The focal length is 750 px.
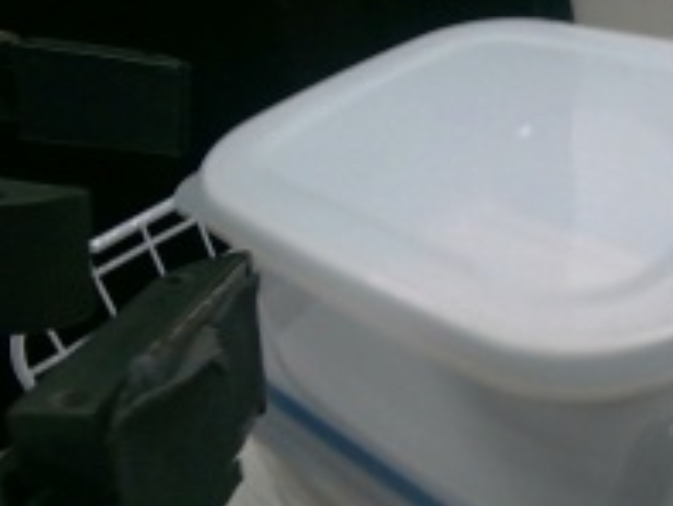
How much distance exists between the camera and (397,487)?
17.3 cm

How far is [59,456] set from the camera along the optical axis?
0.228ft

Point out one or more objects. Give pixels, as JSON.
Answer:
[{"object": "container", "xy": [538, 182]}]

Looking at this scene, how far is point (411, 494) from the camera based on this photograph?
0.556 ft

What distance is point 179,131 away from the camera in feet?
0.654

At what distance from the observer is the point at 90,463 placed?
6.9 cm
